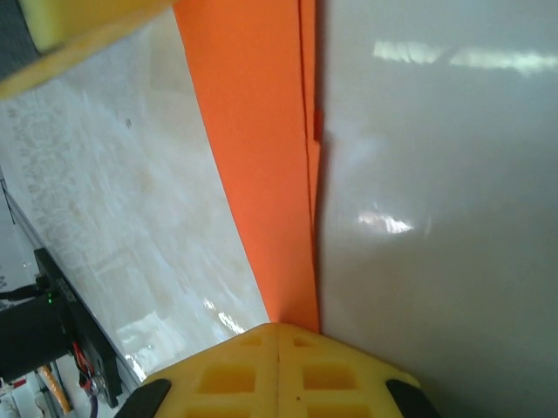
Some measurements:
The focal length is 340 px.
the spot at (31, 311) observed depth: 0.293 meters.
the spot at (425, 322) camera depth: 0.062 meters.
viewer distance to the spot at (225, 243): 0.103 meters.
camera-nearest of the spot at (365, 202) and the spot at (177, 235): The spot at (365, 202).
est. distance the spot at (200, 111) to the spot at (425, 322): 0.072 meters.
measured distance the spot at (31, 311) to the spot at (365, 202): 0.336 meters.
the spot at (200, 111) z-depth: 0.090 meters.
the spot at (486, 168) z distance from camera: 0.048 meters.
